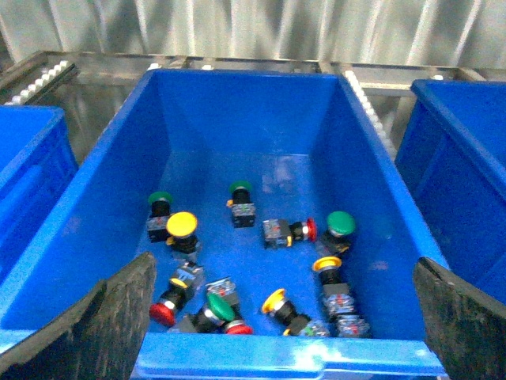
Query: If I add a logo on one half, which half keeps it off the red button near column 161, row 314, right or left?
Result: right
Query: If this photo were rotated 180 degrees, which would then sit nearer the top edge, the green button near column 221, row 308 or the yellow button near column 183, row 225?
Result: the green button
